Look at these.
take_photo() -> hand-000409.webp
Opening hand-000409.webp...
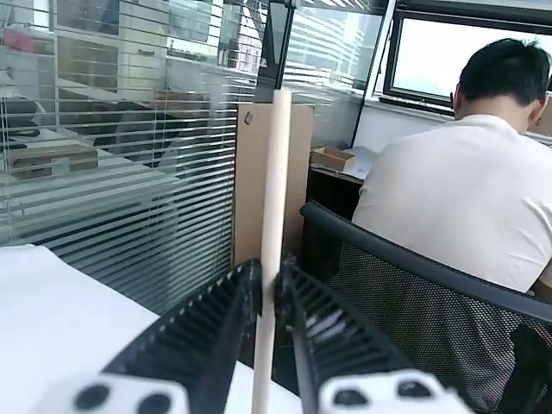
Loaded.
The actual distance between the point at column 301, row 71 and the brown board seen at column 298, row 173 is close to 15 inches.
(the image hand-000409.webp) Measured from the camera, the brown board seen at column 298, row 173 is 55 inches away.
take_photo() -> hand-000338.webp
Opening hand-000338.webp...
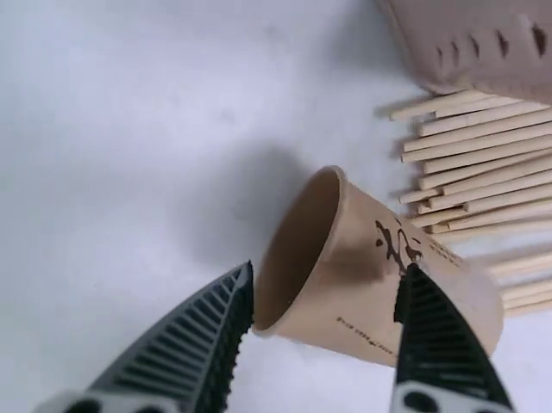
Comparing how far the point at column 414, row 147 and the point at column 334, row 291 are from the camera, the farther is the point at column 414, row 147.
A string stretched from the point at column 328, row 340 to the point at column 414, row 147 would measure 4 inches.
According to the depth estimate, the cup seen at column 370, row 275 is 5 inches from the camera.
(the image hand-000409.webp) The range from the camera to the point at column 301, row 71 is 58 inches.
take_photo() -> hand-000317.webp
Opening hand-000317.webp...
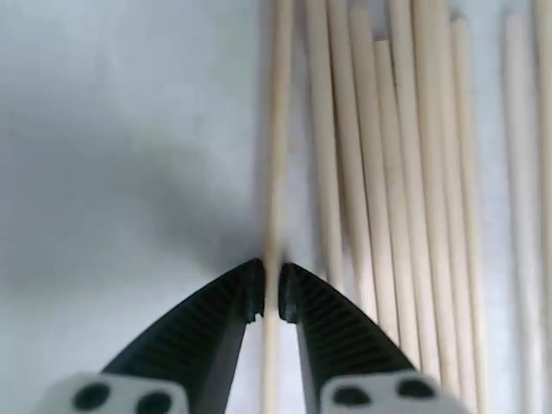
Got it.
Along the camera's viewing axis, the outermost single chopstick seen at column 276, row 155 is 6 inches out.
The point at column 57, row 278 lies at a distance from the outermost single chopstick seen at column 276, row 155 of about 4 inches.
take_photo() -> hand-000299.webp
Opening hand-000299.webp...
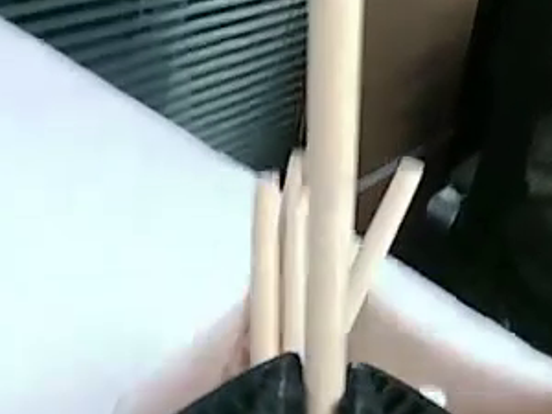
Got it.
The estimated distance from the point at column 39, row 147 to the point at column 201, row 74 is 26 inches.
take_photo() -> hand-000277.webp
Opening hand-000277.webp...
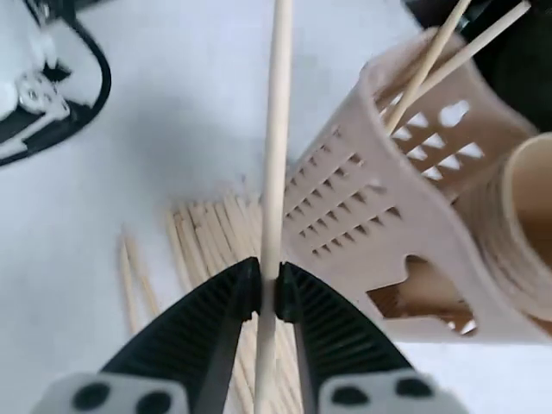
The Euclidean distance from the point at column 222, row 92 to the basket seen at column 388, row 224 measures 8 inches.
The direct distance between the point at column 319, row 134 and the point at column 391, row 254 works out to 3 inches.
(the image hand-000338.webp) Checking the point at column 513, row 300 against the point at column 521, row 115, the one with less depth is the point at column 521, row 115.
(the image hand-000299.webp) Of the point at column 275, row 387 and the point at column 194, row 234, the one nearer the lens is the point at column 275, row 387.
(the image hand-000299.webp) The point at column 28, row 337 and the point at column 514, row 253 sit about 17 inches from each other.
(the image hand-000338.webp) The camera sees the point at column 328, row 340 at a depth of 6 inches.
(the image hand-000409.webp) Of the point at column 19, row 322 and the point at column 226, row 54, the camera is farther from the point at column 226, row 54.
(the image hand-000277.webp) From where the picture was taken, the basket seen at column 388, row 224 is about 8 inches away.
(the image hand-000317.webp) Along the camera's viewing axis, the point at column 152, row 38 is 5 inches out.
